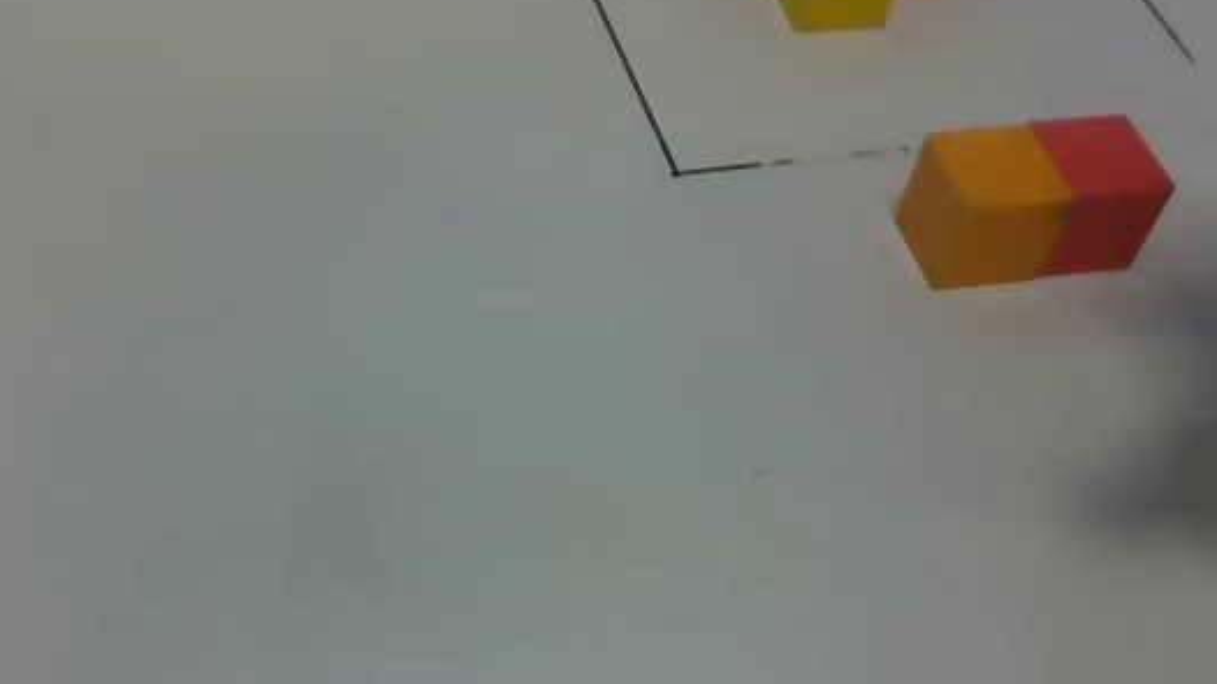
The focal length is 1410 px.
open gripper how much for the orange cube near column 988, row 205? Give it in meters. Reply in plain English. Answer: Width-wise, the orange cube near column 988, row 205 comes in at 0.061 meters.
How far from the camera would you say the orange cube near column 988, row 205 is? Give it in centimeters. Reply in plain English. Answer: The orange cube near column 988, row 205 lies at roughly 47.9 centimeters from the camera.
